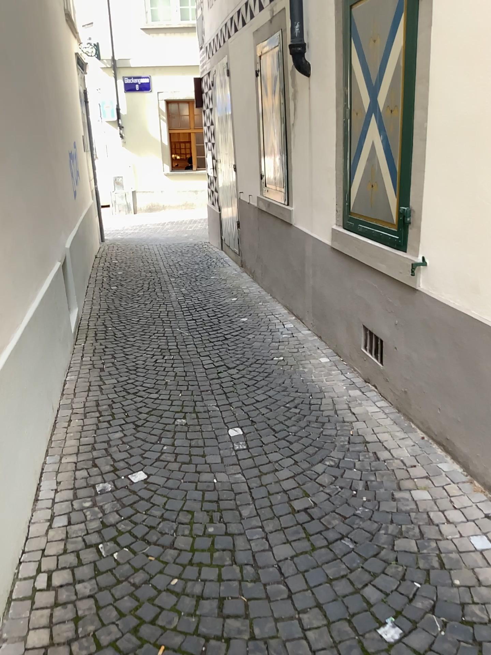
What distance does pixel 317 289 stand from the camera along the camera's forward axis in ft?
15.1

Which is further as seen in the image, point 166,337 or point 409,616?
point 166,337

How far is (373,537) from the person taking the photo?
2.31 meters

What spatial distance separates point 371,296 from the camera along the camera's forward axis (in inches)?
140

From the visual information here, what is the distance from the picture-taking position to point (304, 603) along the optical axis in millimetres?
2006

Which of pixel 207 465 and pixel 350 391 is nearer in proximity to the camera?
pixel 207 465

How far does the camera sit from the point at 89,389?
149 inches

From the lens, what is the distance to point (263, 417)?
11.2 ft

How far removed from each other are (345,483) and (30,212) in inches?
94.2

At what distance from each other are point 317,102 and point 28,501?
11.1 ft

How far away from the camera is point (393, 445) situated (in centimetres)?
296

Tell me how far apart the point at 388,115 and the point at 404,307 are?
1091 millimetres

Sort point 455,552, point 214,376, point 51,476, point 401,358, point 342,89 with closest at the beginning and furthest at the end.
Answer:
point 455,552
point 51,476
point 401,358
point 342,89
point 214,376

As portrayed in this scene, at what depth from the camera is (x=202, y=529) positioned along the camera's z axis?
94.7 inches

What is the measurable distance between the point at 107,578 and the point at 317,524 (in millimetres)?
914

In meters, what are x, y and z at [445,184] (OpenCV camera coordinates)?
(0.97, -0.65, 2.61)

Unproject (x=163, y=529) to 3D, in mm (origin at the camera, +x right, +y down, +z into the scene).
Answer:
(-357, 924, 2396)

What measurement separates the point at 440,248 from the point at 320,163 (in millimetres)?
1792

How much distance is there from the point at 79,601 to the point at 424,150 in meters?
2.54

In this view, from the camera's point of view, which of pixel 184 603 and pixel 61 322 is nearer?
pixel 184 603

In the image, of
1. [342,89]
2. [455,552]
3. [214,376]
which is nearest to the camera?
[455,552]

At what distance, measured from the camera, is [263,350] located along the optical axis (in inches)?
177

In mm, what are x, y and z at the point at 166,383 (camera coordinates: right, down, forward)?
(-564, 458, 3914)
